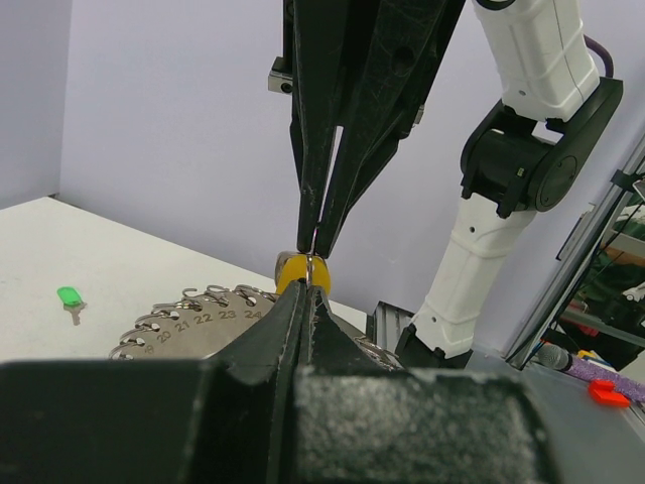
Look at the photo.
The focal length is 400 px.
Operator: depth of point (571, 285)
Use mm. Just the number.
Robot: 740
Operator: Calculate the distance from point (66, 380) to point (360, 136). Use mm. Just the number.
Robot: 129
Operator: What's the range from the camera to point (360, 136) in mm? Just the number.
Robot: 146
Operator: Along the viewing direction, how far away is point (77, 286) in mm? Just the number.
Robot: 594
Operator: camera to point (66, 380) distance pls
Use mm. Just the number.
Robot: 33
Operator: Tell me how far into the scene point (300, 92) sits, measured from the camera. Use mm. Just the number.
Robot: 144
Operator: Can you tell how far point (153, 128) is from the camera in mm? Just the number.
Robot: 783
